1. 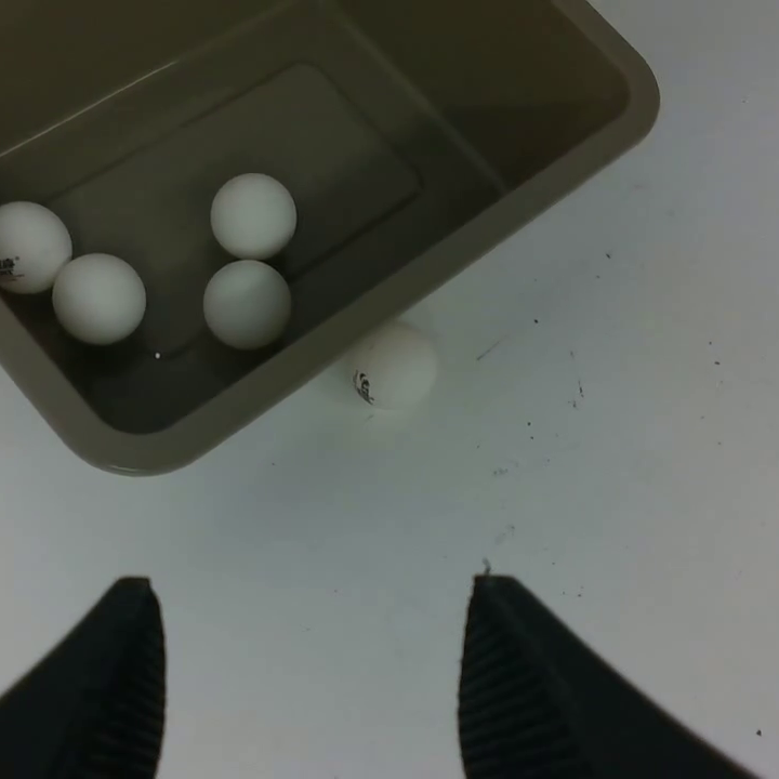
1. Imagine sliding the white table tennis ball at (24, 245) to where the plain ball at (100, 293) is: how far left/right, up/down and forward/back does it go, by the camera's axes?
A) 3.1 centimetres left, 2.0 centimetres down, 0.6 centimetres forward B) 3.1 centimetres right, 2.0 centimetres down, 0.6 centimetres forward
B
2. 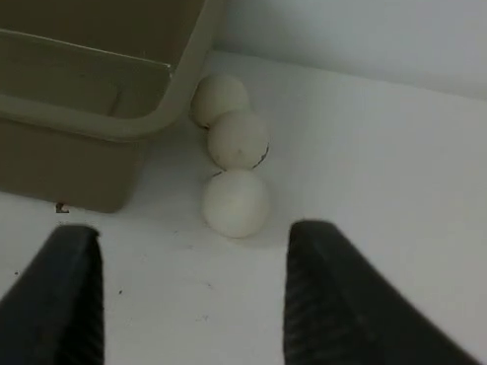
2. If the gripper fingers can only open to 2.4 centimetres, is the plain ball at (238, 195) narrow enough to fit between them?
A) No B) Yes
A
